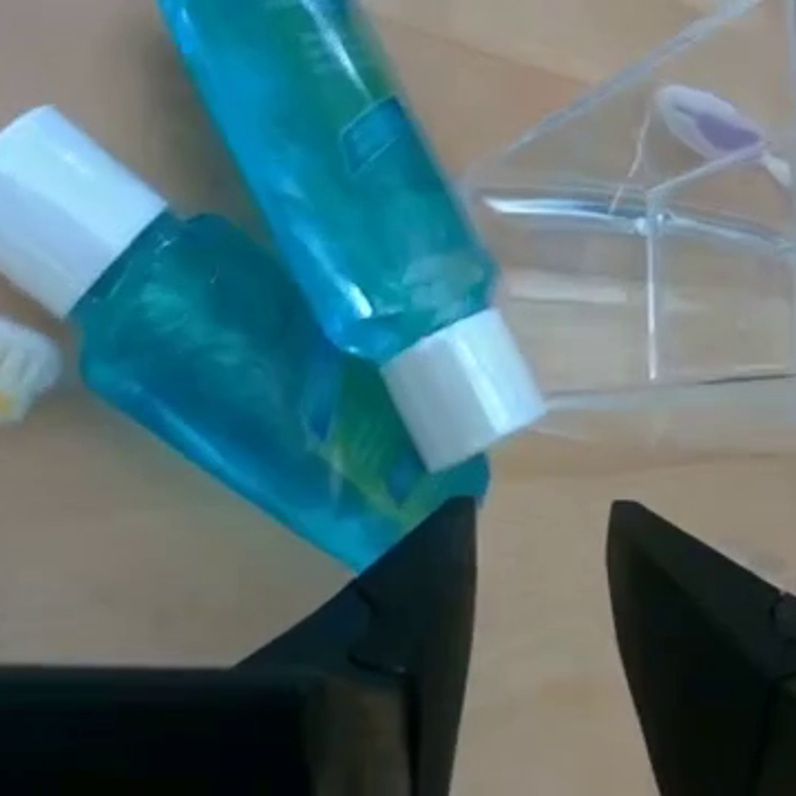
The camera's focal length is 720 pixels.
In this frame rotated by 180 degrees, is the white cap at (x=47, y=208) to the left or right of the small blue bottle at (x=213, y=361)? -> right
If sunlight bounced off a mirror at the white cap at (x=47, y=208) and landed on the small blue bottle at (x=213, y=361), which way in the frame would the reflected light travel, right or left? -> right
